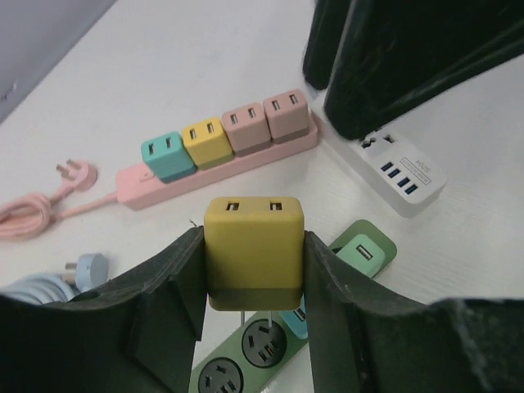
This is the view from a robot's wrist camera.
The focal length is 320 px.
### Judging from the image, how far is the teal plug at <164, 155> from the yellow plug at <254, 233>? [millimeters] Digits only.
209

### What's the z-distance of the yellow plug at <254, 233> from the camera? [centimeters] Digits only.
12.3

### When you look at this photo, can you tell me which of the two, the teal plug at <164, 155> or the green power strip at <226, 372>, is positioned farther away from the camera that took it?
teal plug

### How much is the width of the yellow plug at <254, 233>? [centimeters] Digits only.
3.8

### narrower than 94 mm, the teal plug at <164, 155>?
yep

